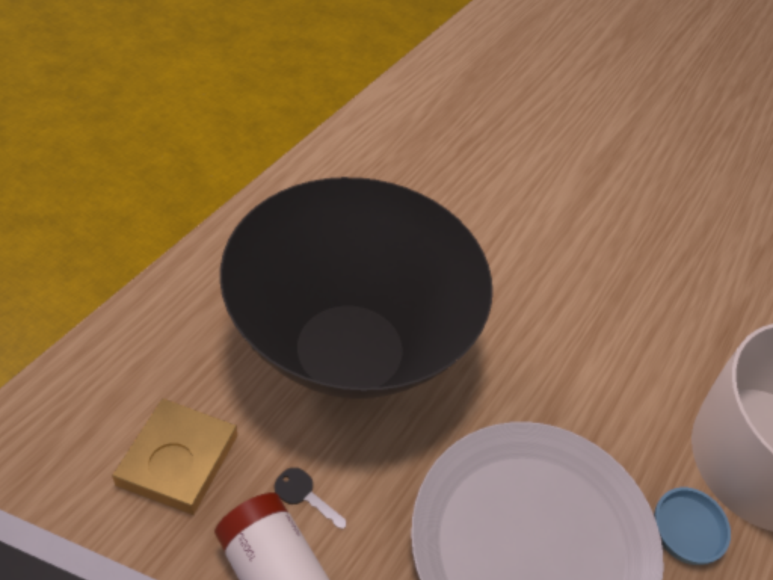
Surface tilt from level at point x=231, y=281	69 degrees
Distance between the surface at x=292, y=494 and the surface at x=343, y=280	6.8 inches
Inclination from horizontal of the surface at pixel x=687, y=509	0 degrees
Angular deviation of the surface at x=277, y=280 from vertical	32 degrees
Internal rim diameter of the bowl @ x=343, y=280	7.1 inches
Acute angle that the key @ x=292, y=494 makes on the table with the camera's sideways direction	39 degrees
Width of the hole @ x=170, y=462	1.1 inches
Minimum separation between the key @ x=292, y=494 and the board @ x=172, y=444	1.5 inches
